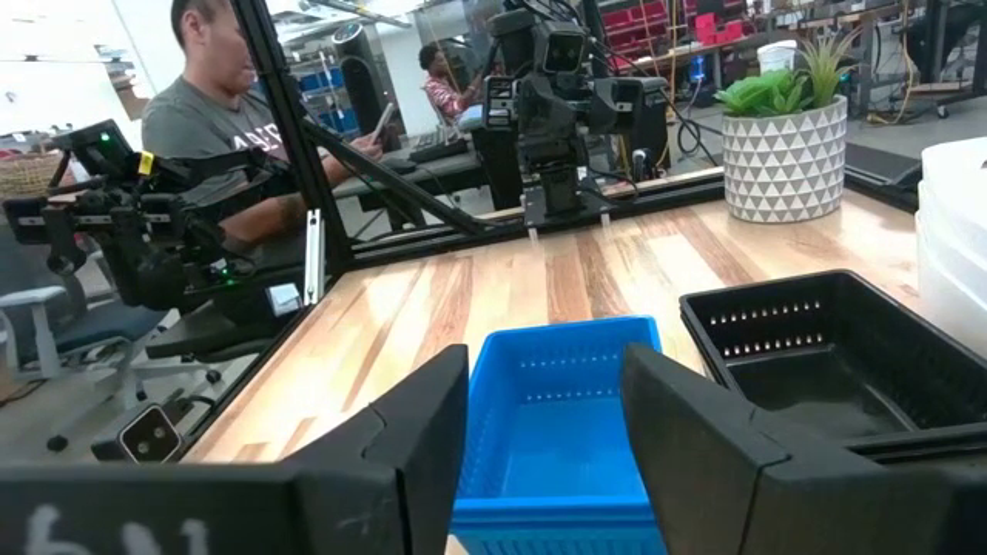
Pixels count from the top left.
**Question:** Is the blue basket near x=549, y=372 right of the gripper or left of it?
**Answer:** Right.

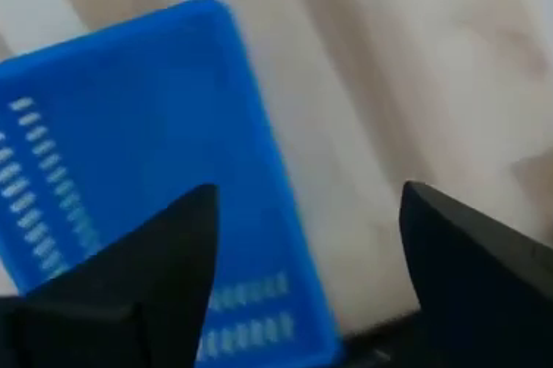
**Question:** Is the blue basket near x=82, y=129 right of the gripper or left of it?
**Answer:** Left.

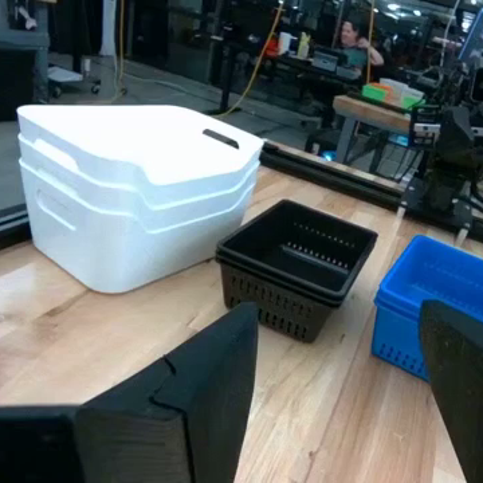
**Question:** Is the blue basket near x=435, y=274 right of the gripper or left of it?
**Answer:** Right.

